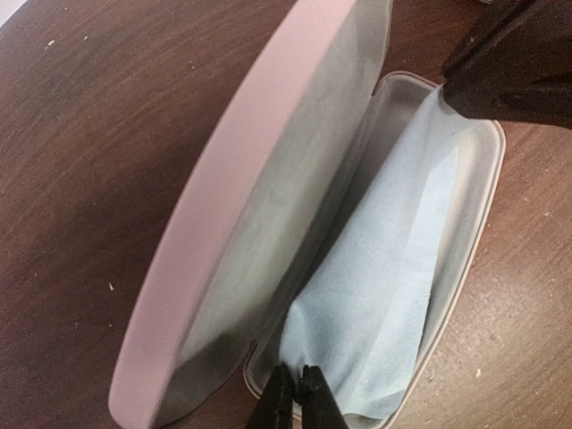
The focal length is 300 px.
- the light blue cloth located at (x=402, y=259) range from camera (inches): 4.8
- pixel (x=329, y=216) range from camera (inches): 5.3
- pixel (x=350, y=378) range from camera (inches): 4.4
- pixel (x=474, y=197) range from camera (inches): 4.9
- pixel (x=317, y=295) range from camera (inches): 4.0
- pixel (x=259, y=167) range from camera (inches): 2.1
